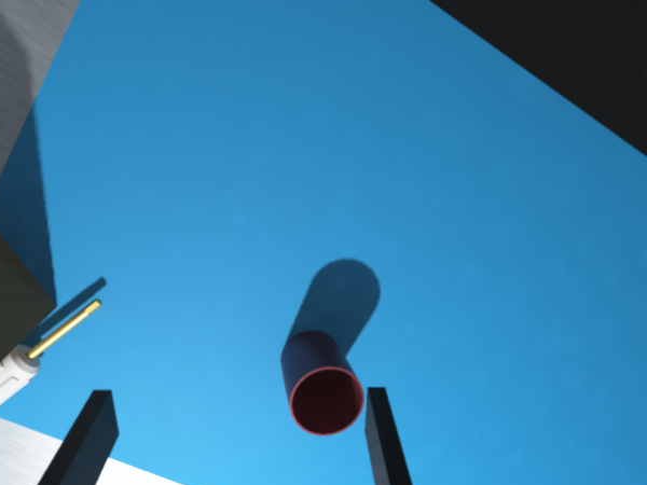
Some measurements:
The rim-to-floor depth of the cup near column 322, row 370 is 5.6 centimeters.
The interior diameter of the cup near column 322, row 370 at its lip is 4.4 centimeters.
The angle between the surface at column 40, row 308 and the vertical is 0°.
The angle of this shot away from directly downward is 16°.
